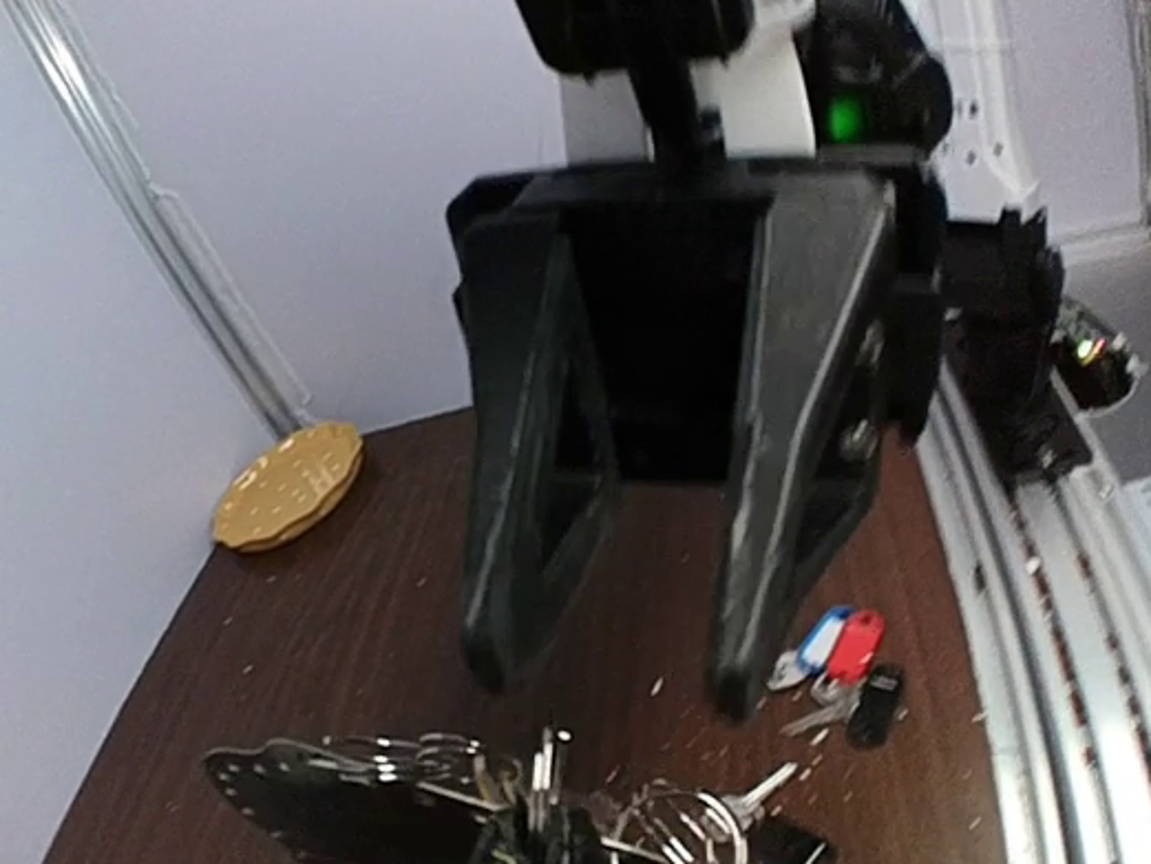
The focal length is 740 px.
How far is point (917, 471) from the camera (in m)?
0.45
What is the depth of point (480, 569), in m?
0.10
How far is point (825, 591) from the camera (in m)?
0.42
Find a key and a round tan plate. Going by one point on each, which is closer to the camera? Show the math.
Key: pixel (765, 785), depth ≈ 33.6 cm
Round tan plate: pixel (286, 489), depth ≈ 78.8 cm
Compare the depths: 33.6 < 78.8
Closer to the camera: key
